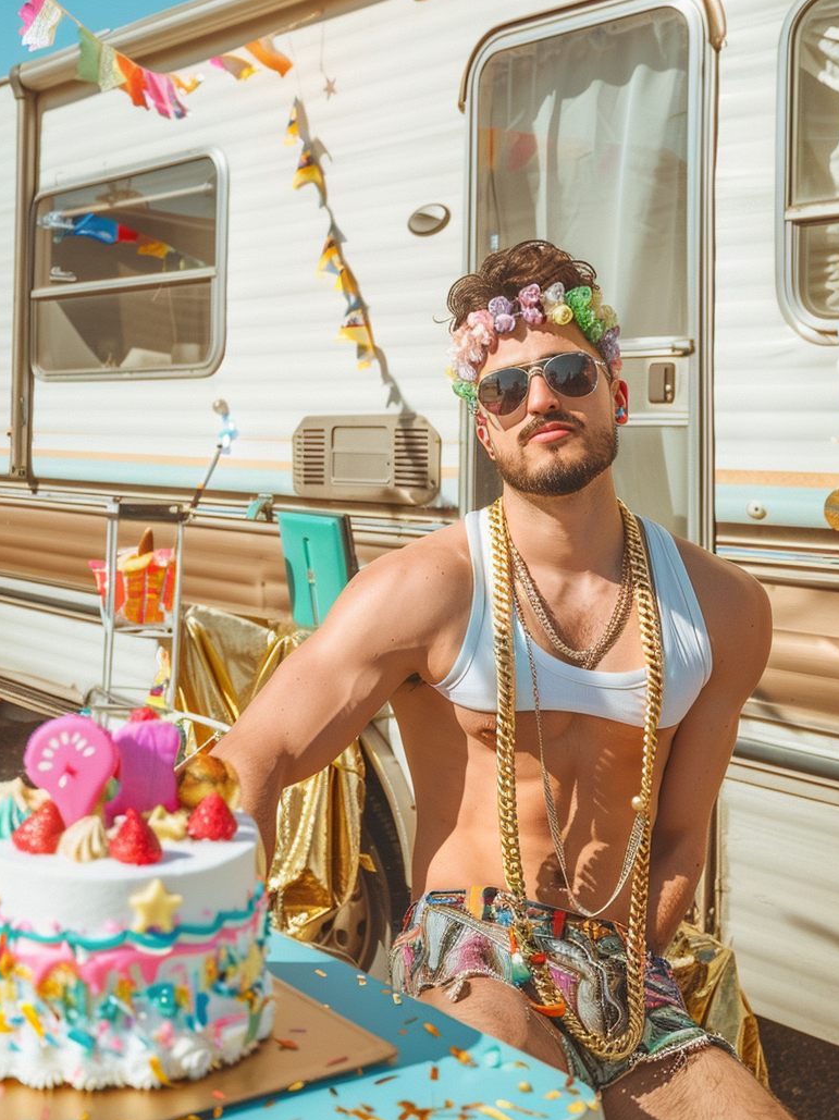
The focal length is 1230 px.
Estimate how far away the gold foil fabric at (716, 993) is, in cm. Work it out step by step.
Edge pixels: (696, 926), (757, 1078)
True size: about 36.5 cm
Apparent size = sqrt((757 - 696)^2 + (1078 - 926)^2) = 164 px
Distance = focal length * true size / apparent size = 1230 * 36.5 / 164 = 273.8 cm
